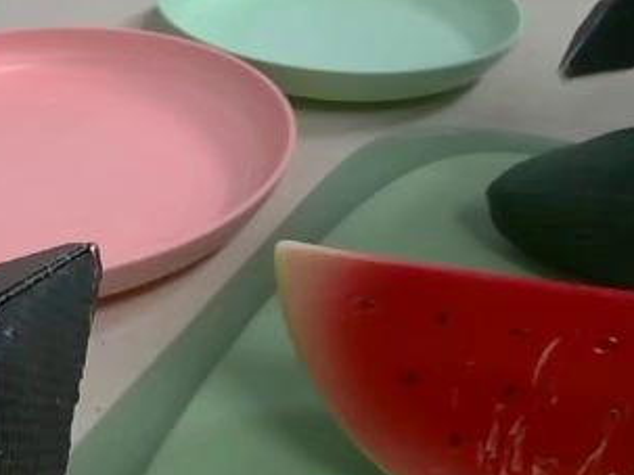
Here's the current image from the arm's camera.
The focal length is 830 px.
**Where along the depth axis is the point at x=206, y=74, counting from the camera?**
About 362 mm.

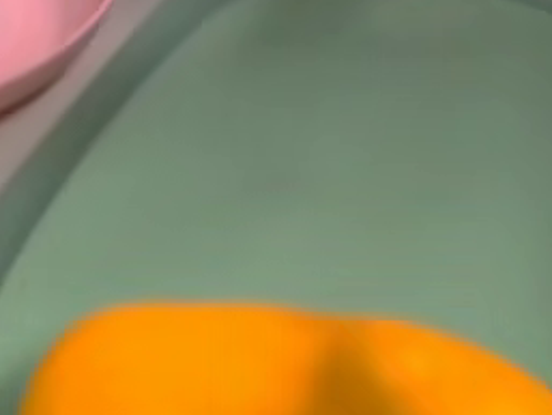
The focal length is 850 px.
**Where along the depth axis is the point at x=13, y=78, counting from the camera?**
About 249 mm.

